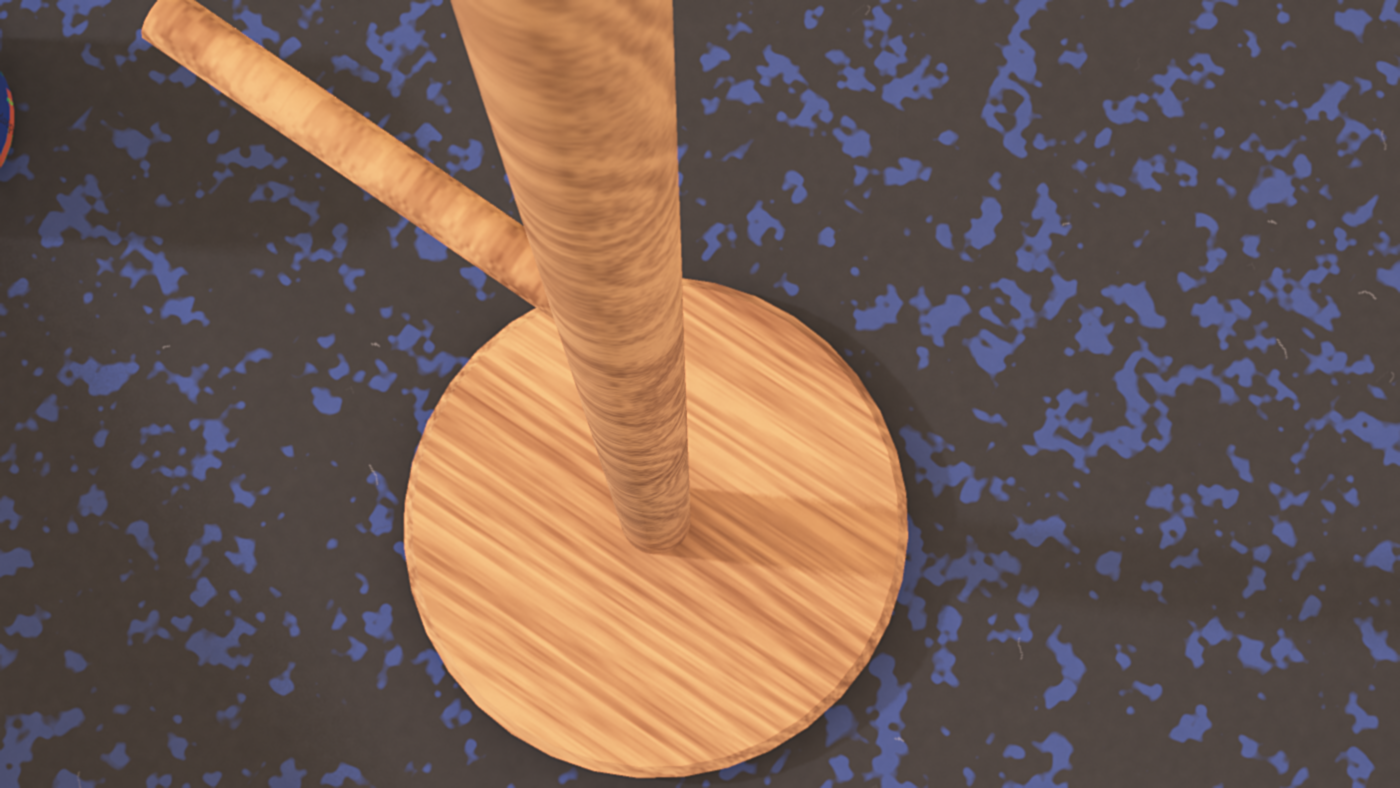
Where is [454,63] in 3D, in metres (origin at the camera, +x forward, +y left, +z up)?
(0.590, 0.076, 0.103)

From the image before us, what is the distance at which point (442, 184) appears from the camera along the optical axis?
1.007ft

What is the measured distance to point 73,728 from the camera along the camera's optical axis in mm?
551

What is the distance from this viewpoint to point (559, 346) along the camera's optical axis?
559mm

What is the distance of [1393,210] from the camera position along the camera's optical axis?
0.581 metres

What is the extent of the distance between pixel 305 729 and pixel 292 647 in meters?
0.024

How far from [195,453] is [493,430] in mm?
91

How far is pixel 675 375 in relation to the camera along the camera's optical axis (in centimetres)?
32.2

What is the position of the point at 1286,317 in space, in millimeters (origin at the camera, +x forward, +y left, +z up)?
(575, -177, 23)

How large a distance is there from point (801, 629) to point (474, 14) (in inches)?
15.62

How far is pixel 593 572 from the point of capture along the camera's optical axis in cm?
54.6

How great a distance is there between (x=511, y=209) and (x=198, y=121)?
101 mm

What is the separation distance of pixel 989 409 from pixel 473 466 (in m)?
0.154

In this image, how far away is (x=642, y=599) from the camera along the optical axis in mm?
544

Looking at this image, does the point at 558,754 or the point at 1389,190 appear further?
the point at 1389,190

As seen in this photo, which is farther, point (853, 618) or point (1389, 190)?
point (1389, 190)

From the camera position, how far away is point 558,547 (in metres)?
0.547

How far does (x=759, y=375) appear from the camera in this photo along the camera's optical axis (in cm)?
55.7

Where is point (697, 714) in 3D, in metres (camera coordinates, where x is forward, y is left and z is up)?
(0.538, 0.001, -0.091)

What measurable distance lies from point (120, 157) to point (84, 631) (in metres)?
0.145
